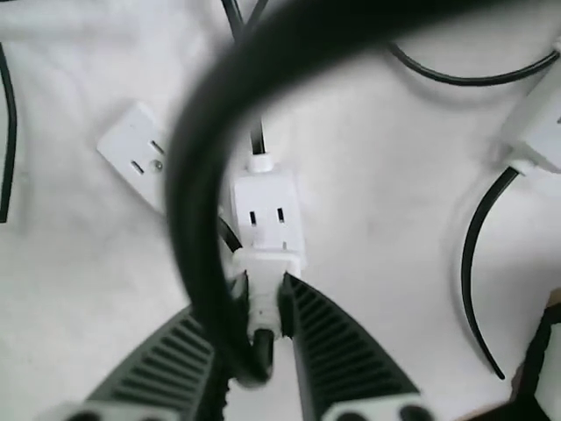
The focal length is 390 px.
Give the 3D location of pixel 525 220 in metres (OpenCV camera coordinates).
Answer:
(0.116, 0.004, 0.189)

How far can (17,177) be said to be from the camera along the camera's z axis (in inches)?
7.53

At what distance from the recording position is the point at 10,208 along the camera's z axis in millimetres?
197

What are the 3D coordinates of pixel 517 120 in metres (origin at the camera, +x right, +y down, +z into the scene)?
(0.099, -0.039, 0.167)

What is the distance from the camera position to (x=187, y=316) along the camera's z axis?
0.349 feet

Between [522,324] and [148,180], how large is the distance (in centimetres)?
20.4

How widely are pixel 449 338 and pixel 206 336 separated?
159 mm

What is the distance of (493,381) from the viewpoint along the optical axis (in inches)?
8.65

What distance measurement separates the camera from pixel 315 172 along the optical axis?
18.5 cm

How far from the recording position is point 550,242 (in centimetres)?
19.2

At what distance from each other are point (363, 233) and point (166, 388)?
130 mm

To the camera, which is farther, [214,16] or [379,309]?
[379,309]

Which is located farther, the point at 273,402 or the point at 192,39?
the point at 273,402

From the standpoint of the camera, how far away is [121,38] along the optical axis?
0.170m

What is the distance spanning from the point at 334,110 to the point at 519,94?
0.078 metres

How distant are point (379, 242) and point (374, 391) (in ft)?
0.386

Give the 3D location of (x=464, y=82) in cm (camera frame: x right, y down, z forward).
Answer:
(7.6, -5.5, 16.6)

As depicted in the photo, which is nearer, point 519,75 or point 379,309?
point 519,75

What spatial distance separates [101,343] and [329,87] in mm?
182

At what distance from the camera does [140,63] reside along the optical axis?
173mm

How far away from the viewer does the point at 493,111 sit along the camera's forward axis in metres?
0.173
